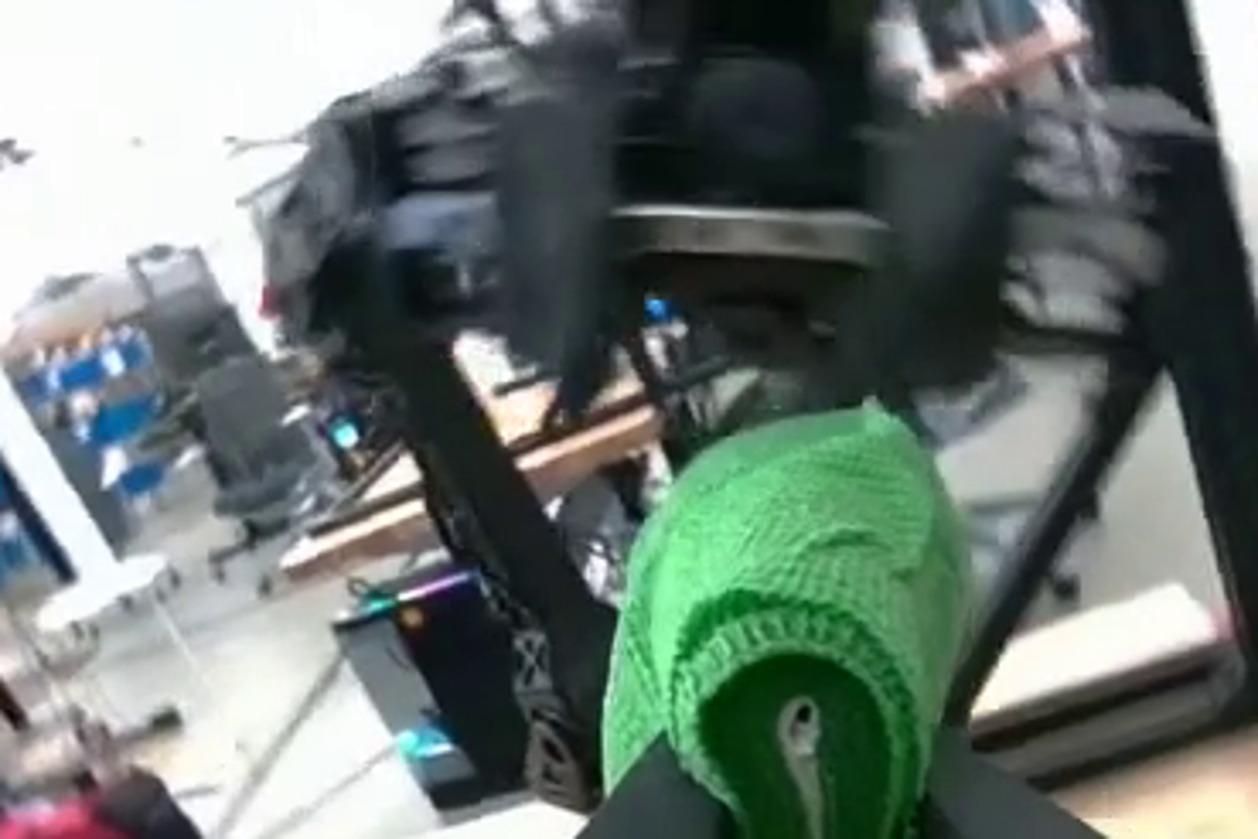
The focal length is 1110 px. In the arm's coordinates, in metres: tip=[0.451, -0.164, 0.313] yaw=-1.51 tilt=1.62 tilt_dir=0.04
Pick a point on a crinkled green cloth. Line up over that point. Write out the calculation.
Crinkled green cloth: pixel (782, 714)
Where the gripper would land: (807, 761)
Offset right in the image ≈ 0.002 m
Offset up in the image ≈ -0.021 m (as if seen from straight overhead; perspective puts the point's pixel above the landing spot)
Image right, in the arm's axes = (cos(yaw), sin(yaw)) = (cos(-1.51), sin(-1.51)) = (0.061, -0.998)
Image up, in the arm's axes = (-sin(yaw), cos(yaw)) = (0.998, 0.061)
Move = offset right * image right + offset up * image up = 0.002 * (0.061, -0.998) + (-0.021) * (0.998, 0.061) = (-0.021, -0.003) m
New position = tip + move = (0.451, -0.164) + (-0.021, -0.003) = (0.430, -0.167) m
Length of the move = sqrt((-0.021)^2 + (-0.003)^2) = 0.021 m
Lined up before moving (within 0.02 m)? 0.021 >= 0.02, so no
